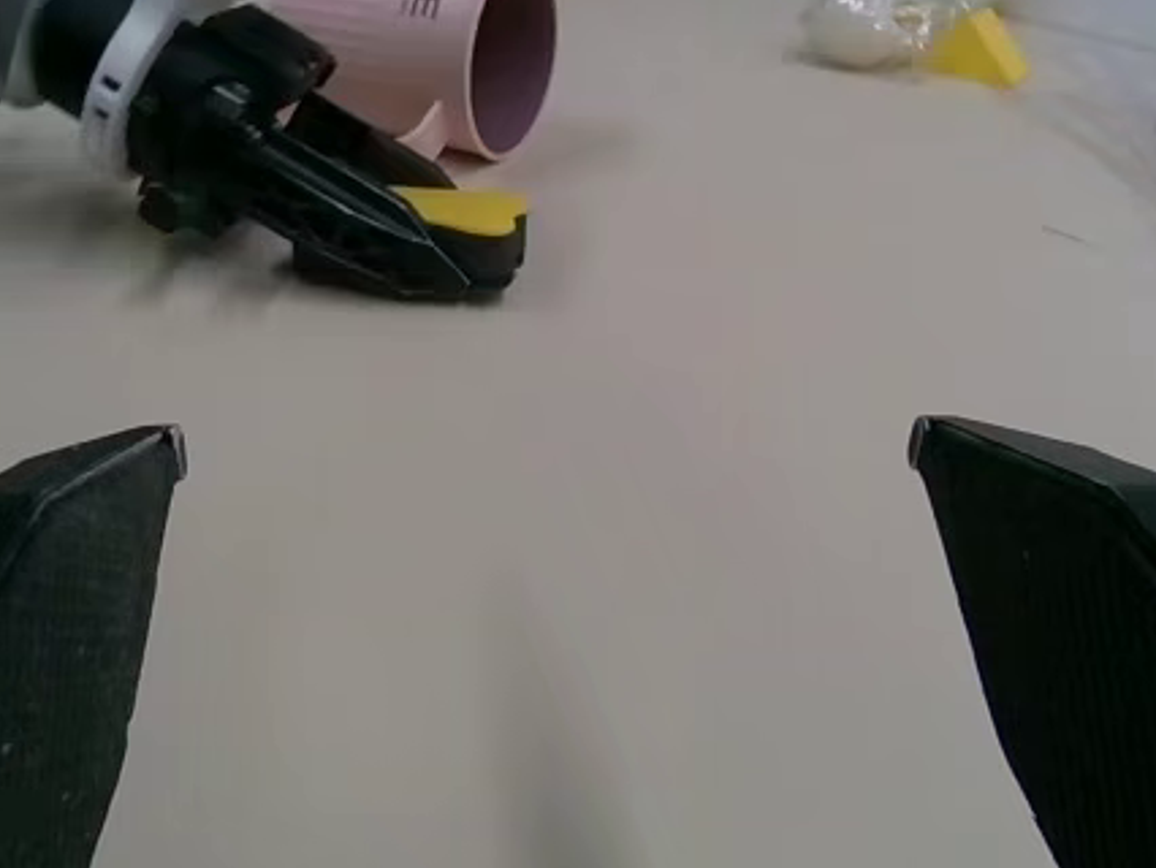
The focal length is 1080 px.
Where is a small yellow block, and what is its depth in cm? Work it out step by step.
Position in the image: (975, 47)
Opposite edges: (974, 78), (991, 10)
Size in the image = √((991 − 974)² + (78 − 10)²) = 70 px
Actual size ≈ 3.9 cm
Distance = focal length × actual size / size in the image = 1080 × 3.9 / 70 = 60.2 cm
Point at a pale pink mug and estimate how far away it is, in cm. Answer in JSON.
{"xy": [440, 31], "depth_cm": 36.0}
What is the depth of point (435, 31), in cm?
36.0
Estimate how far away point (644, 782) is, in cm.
19.0
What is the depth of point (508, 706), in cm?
20.5
